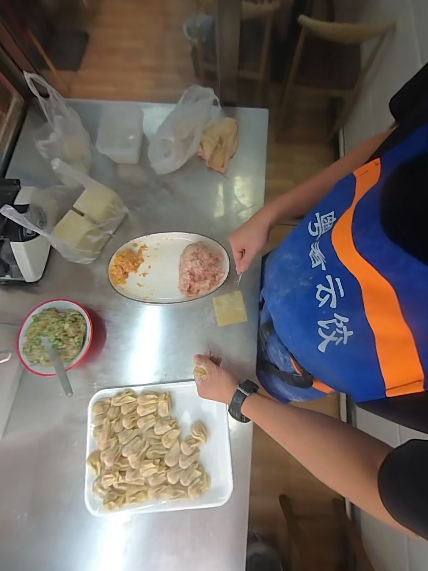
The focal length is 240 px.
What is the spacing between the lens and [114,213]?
64.4cm

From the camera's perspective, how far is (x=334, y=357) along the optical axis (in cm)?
28.0

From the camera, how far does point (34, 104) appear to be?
0.840m

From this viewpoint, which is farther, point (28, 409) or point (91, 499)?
point (28, 409)

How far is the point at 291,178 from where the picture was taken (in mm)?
1889

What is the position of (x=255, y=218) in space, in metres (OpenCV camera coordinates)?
(0.081, -0.130, 0.469)

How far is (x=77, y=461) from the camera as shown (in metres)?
0.595

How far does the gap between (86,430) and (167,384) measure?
0.705 feet

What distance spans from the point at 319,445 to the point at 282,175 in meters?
1.907

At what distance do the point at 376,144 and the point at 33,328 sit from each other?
75.3 centimetres

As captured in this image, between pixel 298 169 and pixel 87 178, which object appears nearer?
pixel 87 178

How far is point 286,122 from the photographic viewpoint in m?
1.641

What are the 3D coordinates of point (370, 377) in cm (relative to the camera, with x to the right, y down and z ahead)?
(15.7, 9.1, 24.1)

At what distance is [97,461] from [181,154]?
0.815 metres

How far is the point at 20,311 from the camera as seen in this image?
3.309ft

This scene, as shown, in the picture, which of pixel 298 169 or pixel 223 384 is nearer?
pixel 223 384

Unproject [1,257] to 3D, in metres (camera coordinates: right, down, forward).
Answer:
(-0.538, -0.072, 0.640)

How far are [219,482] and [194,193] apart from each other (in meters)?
0.757

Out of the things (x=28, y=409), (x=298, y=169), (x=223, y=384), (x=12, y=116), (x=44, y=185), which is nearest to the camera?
(x=223, y=384)

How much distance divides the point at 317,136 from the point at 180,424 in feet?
6.618

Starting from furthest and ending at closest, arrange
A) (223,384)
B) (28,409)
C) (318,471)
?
1. (28,409)
2. (223,384)
3. (318,471)

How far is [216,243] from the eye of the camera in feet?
2.180

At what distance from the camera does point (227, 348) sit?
627 mm
